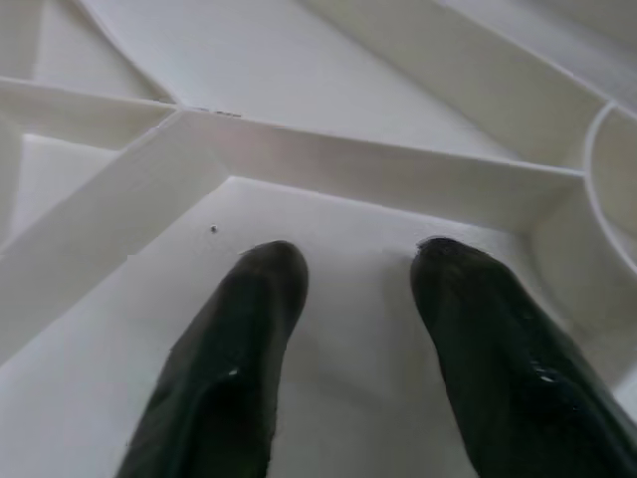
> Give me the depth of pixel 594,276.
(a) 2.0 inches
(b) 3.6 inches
b
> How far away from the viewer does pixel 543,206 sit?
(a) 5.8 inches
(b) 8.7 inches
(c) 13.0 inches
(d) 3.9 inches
d
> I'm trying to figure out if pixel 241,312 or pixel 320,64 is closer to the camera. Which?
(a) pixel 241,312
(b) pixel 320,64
a
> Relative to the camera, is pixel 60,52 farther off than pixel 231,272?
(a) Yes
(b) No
a
